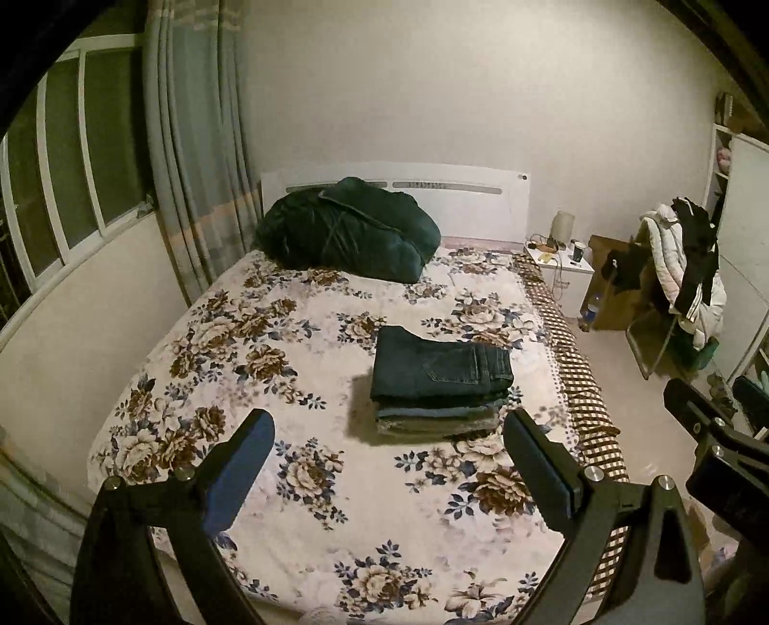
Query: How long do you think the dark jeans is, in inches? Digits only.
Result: 12.7
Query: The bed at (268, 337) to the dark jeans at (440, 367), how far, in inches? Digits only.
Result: 26.2
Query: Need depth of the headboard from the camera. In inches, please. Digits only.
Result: 64.2
